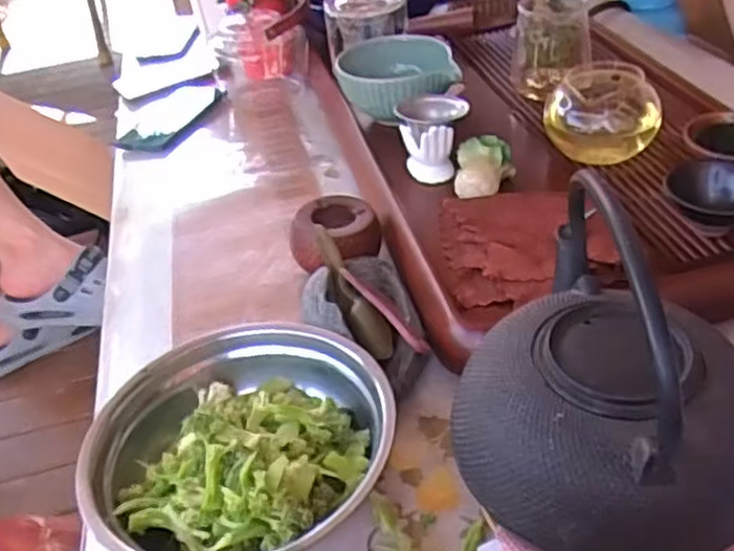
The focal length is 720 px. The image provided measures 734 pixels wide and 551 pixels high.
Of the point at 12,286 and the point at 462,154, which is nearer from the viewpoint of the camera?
the point at 462,154

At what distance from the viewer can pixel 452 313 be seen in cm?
55.0

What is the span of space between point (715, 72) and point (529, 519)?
2.658 ft

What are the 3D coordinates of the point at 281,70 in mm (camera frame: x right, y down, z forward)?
(-117, -280, 996)

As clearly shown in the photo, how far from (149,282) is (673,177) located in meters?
0.49

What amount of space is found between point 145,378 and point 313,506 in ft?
0.51

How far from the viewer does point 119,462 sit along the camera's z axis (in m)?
0.49

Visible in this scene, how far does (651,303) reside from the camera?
295mm

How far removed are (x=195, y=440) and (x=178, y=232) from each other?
1.104 ft

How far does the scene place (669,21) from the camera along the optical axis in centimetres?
124.2

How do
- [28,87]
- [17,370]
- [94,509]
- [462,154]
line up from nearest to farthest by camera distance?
[94,509], [462,154], [17,370], [28,87]

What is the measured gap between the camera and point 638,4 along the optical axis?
126.9 centimetres

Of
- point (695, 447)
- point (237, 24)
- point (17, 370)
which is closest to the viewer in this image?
point (695, 447)

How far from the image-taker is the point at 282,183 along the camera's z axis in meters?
0.82

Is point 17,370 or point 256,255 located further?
point 17,370

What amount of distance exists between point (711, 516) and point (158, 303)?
503mm

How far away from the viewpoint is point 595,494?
34.8cm

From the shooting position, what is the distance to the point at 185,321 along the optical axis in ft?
2.10

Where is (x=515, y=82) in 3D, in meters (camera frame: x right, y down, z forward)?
(0.170, -0.221, 0.825)

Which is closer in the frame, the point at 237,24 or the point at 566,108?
the point at 566,108

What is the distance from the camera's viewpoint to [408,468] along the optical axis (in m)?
0.50

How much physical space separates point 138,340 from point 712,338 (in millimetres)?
466

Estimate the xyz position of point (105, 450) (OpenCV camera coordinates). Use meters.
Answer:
(-0.172, 0.116, 0.484)
